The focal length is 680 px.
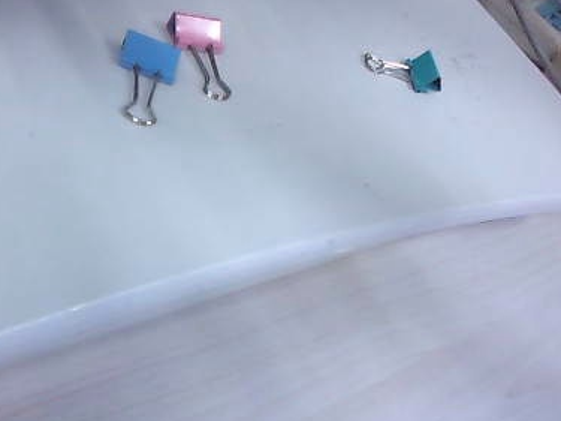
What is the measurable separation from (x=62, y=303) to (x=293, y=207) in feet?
0.393

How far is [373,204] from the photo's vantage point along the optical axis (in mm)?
335

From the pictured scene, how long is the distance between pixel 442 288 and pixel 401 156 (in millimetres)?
91

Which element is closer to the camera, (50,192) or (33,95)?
(50,192)

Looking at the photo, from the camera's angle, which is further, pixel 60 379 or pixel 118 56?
pixel 118 56

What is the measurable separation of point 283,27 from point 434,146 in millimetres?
110

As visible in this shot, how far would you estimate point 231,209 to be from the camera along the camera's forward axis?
28.6 cm

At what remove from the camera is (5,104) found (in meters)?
0.263

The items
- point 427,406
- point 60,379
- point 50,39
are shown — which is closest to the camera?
point 60,379

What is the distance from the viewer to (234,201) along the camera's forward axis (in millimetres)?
290

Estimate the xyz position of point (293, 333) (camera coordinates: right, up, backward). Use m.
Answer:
(0.007, -0.061, -0.335)

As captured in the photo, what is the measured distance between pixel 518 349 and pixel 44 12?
31.9 centimetres

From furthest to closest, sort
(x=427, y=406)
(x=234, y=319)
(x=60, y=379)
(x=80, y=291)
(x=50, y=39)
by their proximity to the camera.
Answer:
(x=427, y=406), (x=234, y=319), (x=50, y=39), (x=60, y=379), (x=80, y=291)

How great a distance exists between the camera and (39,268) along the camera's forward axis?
0.225 meters

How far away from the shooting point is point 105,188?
0.261m

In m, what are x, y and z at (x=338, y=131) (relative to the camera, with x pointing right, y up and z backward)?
(0.030, 0.041, -0.360)

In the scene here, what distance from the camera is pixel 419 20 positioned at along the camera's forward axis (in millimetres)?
490

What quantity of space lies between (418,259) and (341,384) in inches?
4.58

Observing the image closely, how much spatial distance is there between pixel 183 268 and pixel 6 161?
0.244 ft

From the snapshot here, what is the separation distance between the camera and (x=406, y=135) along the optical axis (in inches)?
15.30

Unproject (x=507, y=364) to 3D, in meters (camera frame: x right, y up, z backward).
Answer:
(0.133, -0.090, -0.396)

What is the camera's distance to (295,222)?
0.300 metres

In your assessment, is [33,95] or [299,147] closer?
[33,95]
